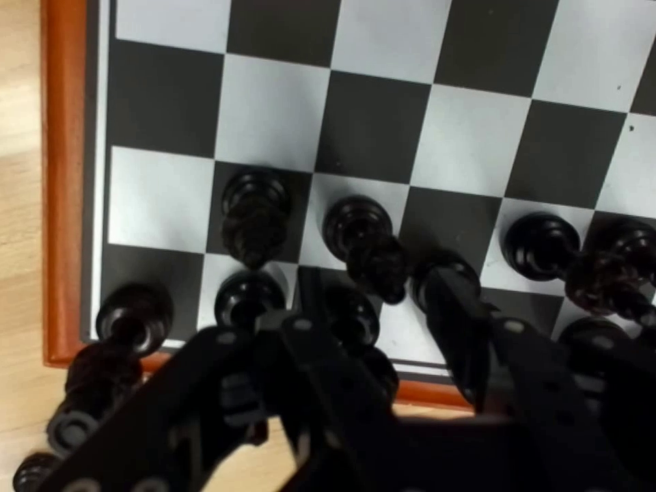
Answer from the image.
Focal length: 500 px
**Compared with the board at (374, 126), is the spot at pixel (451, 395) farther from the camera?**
Yes

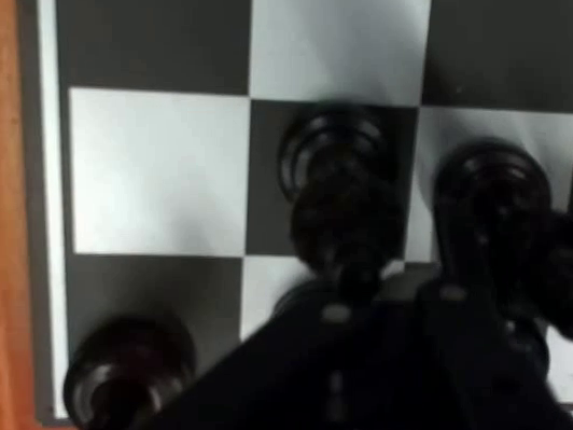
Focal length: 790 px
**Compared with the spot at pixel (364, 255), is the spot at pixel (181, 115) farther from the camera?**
Yes

